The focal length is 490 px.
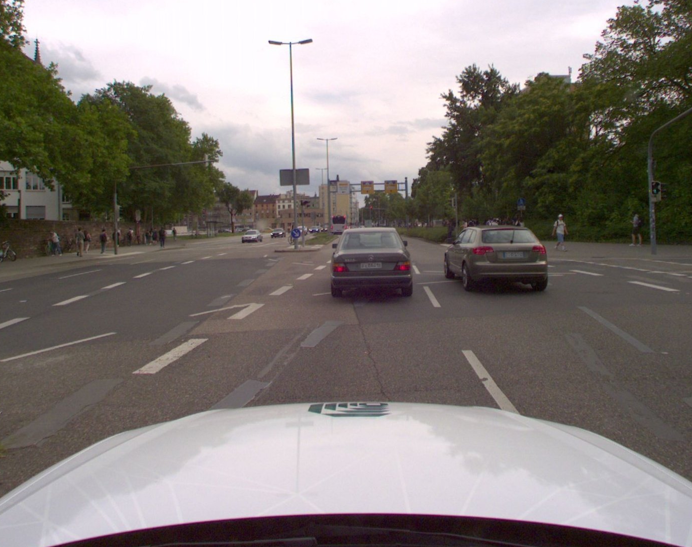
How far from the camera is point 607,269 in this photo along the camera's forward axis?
1479 centimetres

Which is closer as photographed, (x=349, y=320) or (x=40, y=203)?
(x=349, y=320)

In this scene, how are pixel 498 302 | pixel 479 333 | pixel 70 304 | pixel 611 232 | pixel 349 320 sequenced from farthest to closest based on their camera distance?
pixel 611 232
pixel 70 304
pixel 498 302
pixel 349 320
pixel 479 333

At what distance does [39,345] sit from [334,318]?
4.16 metres

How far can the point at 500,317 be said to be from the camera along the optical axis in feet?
25.5

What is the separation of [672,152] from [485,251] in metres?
24.2

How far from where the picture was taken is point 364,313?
8.30 meters

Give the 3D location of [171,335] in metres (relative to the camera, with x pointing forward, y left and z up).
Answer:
(6.92, 2.45, -0.82)

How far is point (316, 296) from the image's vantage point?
1034 cm

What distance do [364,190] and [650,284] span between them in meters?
56.0

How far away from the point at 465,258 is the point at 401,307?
8.77 feet

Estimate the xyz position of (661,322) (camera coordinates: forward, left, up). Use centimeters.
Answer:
(746, -470, -69)

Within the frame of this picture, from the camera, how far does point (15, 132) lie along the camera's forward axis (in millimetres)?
19512

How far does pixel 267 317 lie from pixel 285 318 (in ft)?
1.06

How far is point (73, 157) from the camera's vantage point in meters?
22.7

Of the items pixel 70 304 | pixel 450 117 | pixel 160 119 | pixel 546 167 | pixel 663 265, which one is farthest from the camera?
pixel 450 117

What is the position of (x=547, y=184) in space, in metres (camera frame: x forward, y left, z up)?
(33.41, -13.87, 6.18)

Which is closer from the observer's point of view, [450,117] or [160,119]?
[160,119]

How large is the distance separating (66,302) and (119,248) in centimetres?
3005

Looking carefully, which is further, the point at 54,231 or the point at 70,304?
the point at 54,231

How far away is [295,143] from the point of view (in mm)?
28137

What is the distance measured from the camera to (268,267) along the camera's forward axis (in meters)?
17.3

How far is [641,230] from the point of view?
81.7ft
